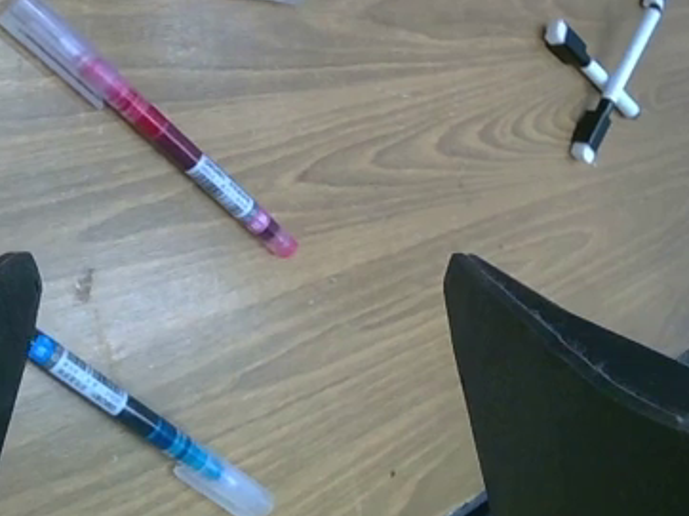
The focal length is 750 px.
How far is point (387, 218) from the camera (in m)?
0.346
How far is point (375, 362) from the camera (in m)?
0.342
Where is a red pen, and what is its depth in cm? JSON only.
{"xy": [35, 25], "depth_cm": 23.5}
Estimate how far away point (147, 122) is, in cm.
25.9
